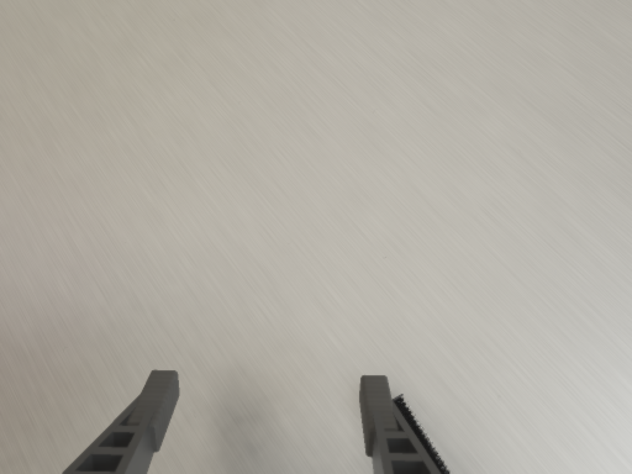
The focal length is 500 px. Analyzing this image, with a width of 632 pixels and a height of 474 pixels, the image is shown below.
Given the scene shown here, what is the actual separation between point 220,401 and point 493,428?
0.093 m

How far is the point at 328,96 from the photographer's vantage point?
21.4cm

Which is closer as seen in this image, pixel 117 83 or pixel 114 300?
pixel 114 300

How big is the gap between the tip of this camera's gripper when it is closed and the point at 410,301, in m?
0.061

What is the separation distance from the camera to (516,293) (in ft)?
0.579

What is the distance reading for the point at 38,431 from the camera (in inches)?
7.33

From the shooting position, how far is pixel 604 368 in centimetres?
16.4

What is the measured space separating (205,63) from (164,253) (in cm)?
9.1

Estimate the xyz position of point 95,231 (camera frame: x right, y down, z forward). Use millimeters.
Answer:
(-92, -2, 210)

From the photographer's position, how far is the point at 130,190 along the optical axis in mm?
214

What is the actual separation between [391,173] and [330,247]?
39mm

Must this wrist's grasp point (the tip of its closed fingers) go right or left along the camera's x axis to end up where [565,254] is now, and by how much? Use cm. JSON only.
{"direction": "right", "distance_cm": 10.2}

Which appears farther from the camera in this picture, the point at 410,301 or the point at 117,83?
the point at 117,83

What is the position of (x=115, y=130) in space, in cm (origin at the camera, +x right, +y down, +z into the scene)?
(-9.0, -4.8, 22.6)

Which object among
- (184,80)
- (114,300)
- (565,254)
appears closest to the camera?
(565,254)

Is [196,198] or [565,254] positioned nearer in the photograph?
[565,254]

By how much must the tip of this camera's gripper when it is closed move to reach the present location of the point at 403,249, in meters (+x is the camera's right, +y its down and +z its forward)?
(0.046, -0.039, 0.038)

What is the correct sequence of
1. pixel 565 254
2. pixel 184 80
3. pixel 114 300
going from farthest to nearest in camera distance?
pixel 184 80 > pixel 114 300 > pixel 565 254

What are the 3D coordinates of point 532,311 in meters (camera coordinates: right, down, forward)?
(0.075, 0.026, 0.174)

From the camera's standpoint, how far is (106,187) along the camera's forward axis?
0.216m

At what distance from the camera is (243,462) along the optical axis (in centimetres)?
17.2

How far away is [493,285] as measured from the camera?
178 millimetres

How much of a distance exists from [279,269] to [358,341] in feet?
0.133

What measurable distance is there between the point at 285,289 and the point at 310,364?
0.096ft

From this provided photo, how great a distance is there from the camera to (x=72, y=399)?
0.618 feet

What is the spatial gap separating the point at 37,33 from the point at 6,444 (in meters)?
0.192
